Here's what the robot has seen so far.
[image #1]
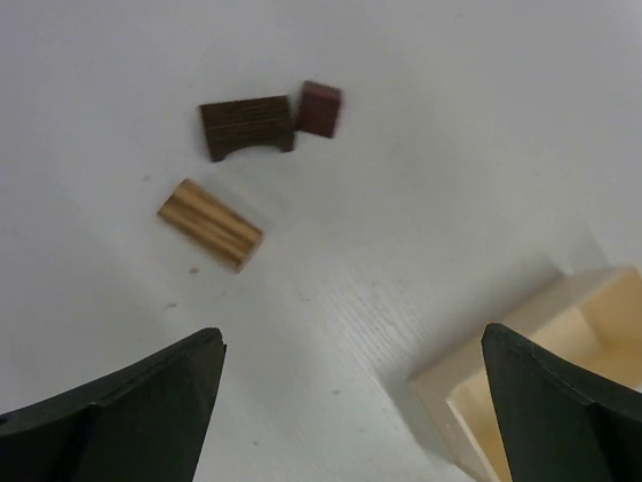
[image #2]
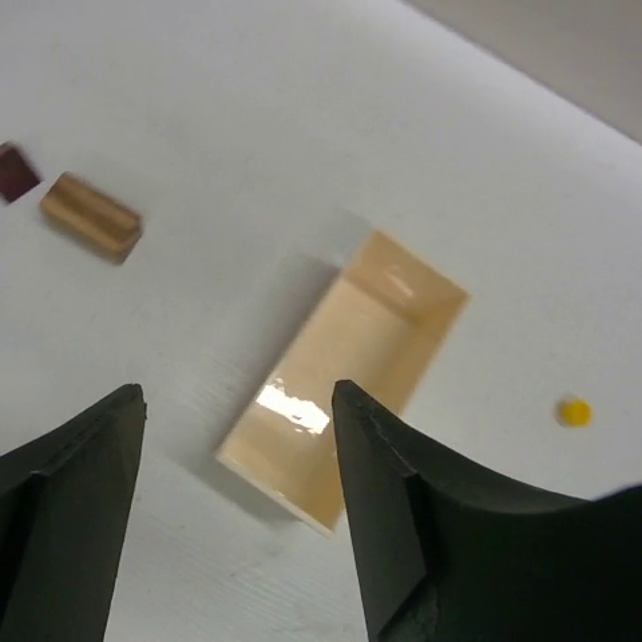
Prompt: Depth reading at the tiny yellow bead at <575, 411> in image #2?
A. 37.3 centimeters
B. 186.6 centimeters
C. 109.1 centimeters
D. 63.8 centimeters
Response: A

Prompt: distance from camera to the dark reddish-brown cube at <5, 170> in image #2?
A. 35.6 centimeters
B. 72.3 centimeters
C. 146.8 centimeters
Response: A

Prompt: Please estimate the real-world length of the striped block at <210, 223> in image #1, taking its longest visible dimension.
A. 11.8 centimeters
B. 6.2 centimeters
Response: B

